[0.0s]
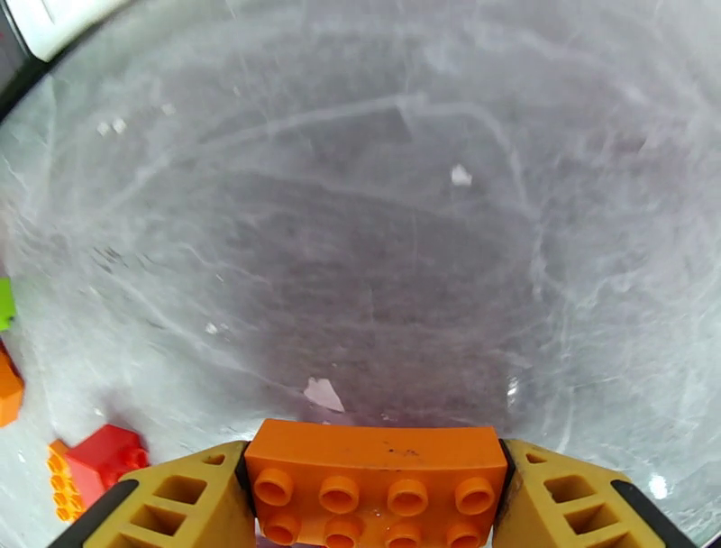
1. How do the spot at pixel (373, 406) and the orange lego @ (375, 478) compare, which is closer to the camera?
orange lego @ (375, 478)
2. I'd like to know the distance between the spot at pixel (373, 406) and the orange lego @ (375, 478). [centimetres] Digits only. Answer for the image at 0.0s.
4.1
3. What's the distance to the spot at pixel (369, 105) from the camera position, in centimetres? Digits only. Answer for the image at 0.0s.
10.2
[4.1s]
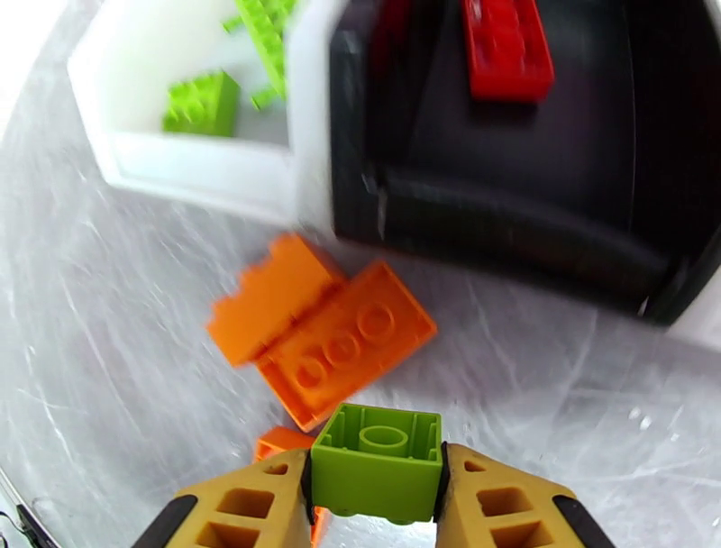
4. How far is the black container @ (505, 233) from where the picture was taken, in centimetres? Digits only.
9.9
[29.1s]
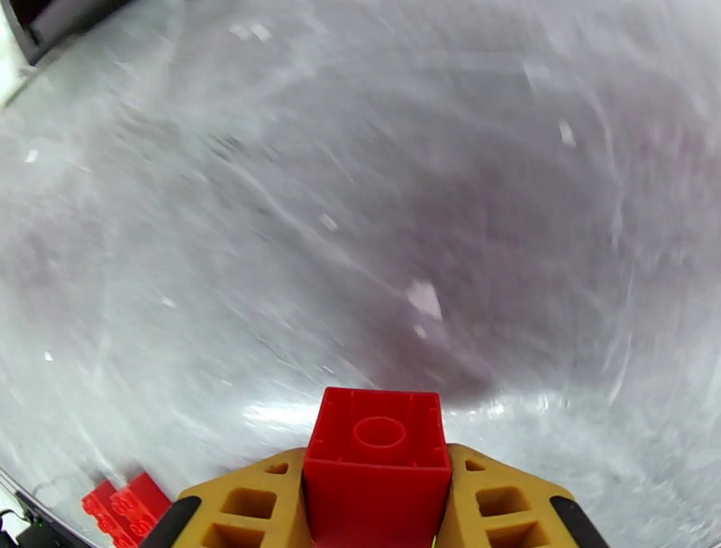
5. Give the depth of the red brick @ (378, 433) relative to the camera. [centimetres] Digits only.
8.5
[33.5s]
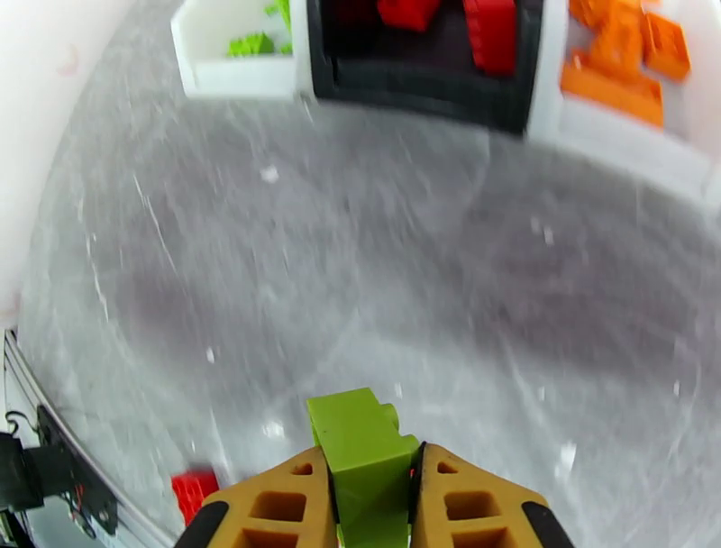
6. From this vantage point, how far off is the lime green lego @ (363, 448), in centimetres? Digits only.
8.4
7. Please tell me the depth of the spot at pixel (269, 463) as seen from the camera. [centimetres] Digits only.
21.7
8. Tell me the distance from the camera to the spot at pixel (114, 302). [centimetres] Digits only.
27.8
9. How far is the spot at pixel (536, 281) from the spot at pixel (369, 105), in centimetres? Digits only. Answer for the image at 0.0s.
7.1
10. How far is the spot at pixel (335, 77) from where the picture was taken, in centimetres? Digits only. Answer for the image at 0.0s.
10.1
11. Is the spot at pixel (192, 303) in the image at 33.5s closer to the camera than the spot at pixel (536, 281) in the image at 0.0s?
no
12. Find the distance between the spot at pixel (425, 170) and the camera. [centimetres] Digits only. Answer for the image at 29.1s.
11.9
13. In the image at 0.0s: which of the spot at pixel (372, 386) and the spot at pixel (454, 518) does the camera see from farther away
spot at pixel (372, 386)
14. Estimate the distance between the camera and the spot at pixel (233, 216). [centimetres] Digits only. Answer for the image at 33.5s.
24.5
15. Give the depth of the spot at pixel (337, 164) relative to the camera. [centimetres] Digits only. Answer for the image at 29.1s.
12.3
